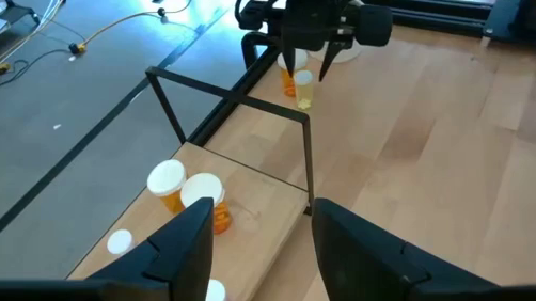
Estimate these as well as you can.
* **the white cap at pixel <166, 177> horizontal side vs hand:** Left
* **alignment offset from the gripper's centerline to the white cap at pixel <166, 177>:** 3 in left / 4 in down
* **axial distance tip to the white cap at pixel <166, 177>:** 10 in
